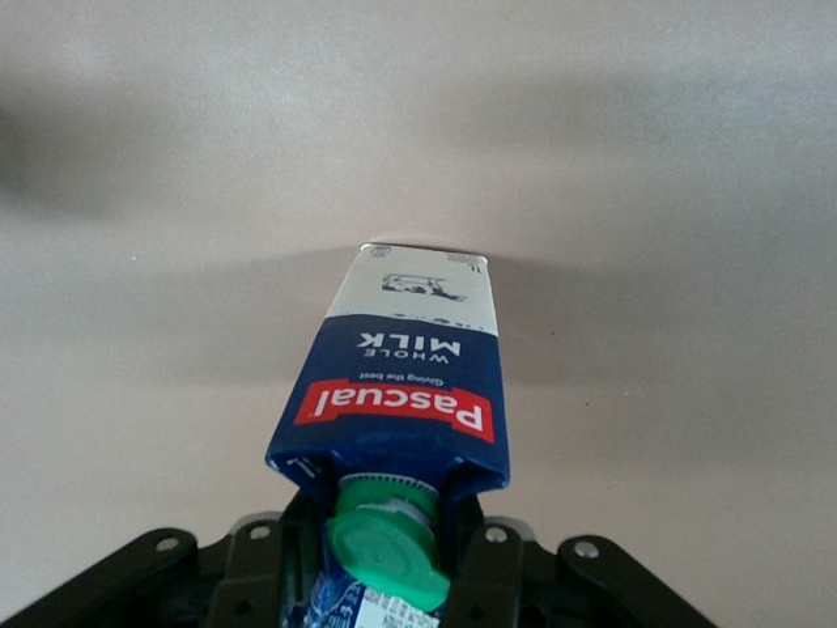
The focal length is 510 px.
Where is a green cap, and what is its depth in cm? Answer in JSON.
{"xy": [382, 542], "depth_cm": 12.6}
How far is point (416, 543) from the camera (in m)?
0.124
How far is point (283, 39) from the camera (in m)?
0.263
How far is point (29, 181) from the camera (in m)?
0.296
